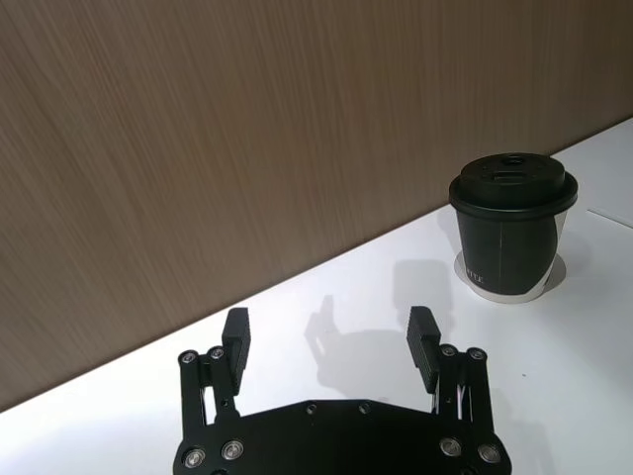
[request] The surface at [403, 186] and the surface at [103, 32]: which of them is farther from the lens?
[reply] the surface at [403, 186]
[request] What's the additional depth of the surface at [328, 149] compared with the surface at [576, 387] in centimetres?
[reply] roughly 14.4 cm
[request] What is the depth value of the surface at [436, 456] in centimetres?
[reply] roughly 10.2 cm
